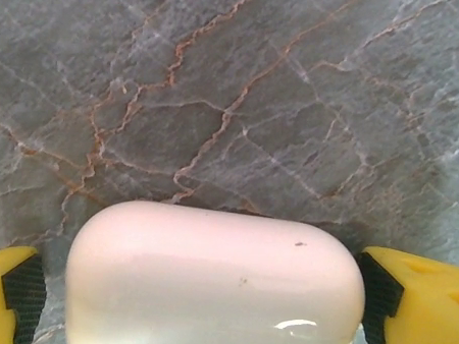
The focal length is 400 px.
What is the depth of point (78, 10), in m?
0.08
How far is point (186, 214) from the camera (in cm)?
8.0
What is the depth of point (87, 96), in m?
0.08
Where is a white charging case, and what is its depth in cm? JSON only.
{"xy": [170, 283], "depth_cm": 7.5}
